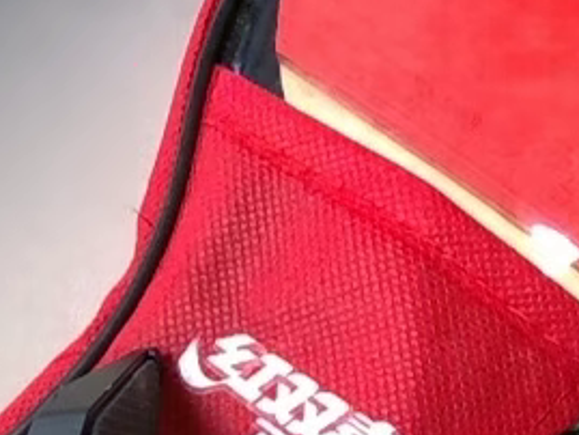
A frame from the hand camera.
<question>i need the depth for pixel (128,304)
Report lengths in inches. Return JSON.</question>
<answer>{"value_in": 6.1}</answer>
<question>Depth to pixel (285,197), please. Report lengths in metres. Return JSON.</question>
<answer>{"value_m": 0.154}</answer>
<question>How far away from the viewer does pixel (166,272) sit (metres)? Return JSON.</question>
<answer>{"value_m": 0.156}</answer>
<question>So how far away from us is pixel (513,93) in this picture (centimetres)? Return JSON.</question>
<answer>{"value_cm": 15.7}</answer>
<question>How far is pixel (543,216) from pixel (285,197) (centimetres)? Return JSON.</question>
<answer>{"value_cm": 4.6}</answer>
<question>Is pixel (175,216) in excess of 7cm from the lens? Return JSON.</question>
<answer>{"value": true}</answer>
